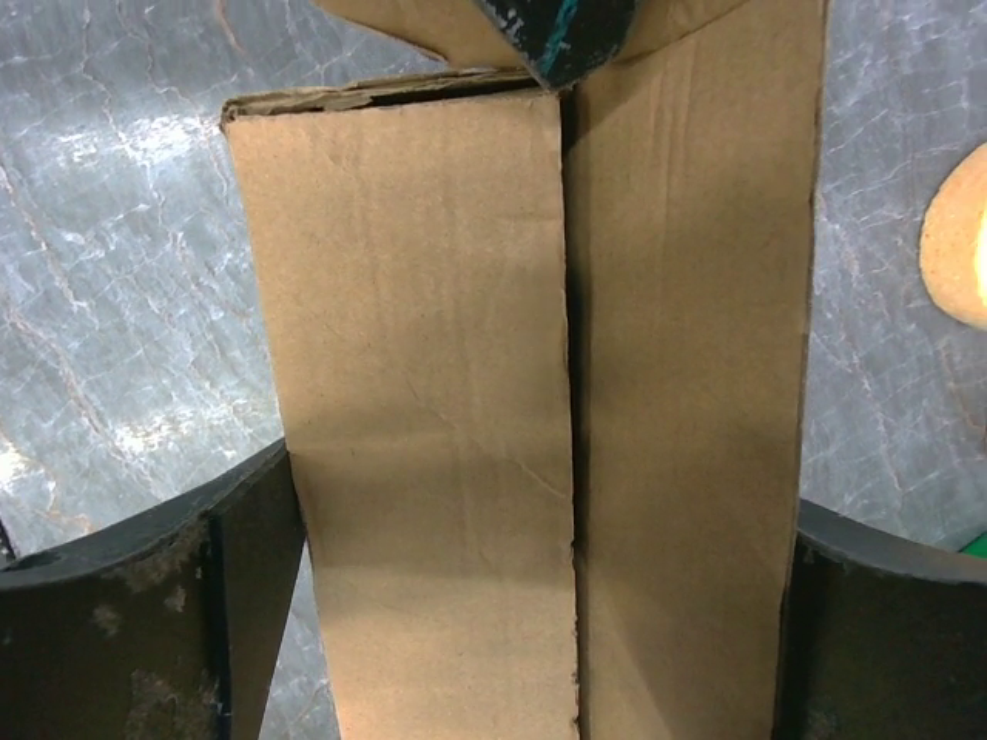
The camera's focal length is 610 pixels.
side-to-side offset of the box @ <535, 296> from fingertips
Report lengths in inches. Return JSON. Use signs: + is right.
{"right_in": 0.4}

